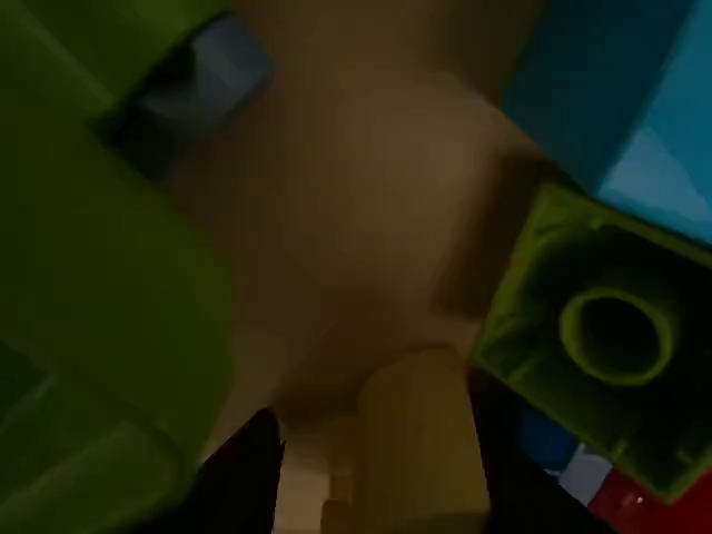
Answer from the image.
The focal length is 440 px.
> Where along the depth axis is the yellow block near (x=422, y=446), counting from the camera? I need it in cm.
6.7 cm
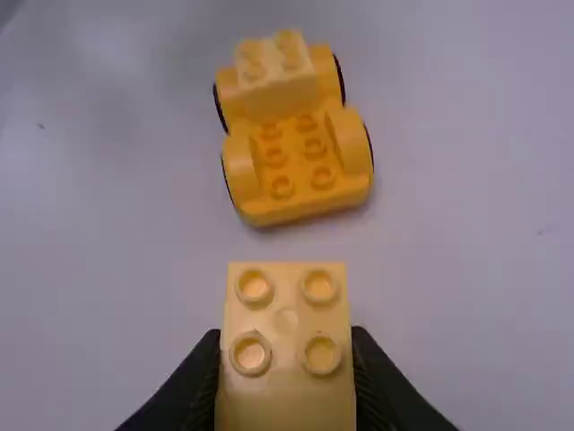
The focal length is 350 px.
> Where along the depth axis is the yellow four-stud brick near (x=288, y=392), counting from the camera? I need it in cm.
8.1 cm
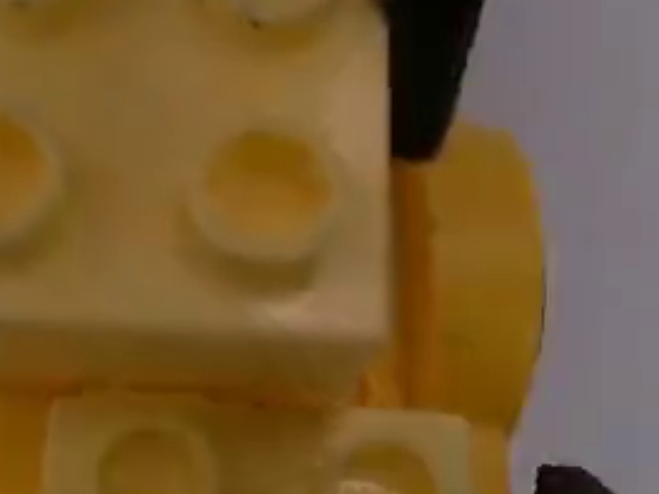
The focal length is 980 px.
> Where along the depth axis is the point at (x=577, y=240), counting from the camera? I need it in cm.
13.7 cm
